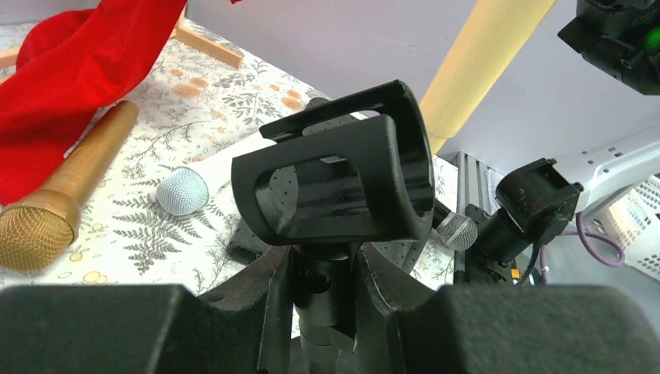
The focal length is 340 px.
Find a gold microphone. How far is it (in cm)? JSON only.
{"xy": [40, 220], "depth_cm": 23.9}
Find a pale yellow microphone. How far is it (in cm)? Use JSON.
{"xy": [503, 21], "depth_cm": 16.4}
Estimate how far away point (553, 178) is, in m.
0.408
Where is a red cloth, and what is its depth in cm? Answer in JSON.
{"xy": [90, 50], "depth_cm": 33.5}
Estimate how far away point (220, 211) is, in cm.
36.9
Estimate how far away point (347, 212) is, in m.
0.094
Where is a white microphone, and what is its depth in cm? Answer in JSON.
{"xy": [195, 181], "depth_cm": 32.4}
